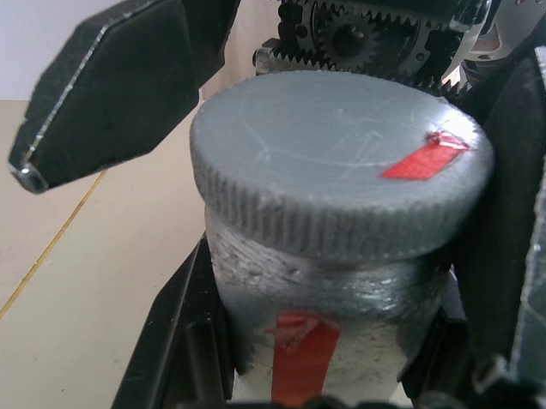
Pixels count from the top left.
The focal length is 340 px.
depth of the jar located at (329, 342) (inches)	2.2
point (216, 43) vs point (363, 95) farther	point (216, 43)
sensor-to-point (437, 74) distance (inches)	3.1
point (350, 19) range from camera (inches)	3.4
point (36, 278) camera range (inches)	10.6
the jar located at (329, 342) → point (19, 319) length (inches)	10.7
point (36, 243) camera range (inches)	11.9
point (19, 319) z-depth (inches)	9.4
